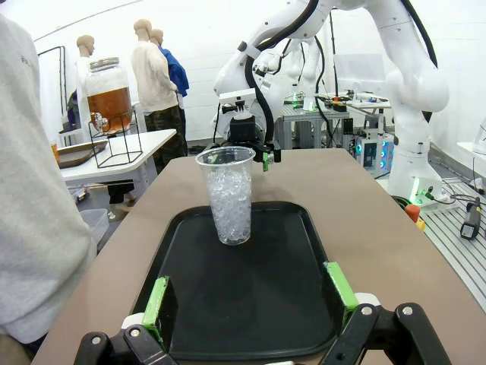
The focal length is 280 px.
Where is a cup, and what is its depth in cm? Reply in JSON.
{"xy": [228, 194], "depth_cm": 40.8}
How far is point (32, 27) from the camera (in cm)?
310.7
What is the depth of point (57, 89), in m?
3.690
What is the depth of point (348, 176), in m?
0.669
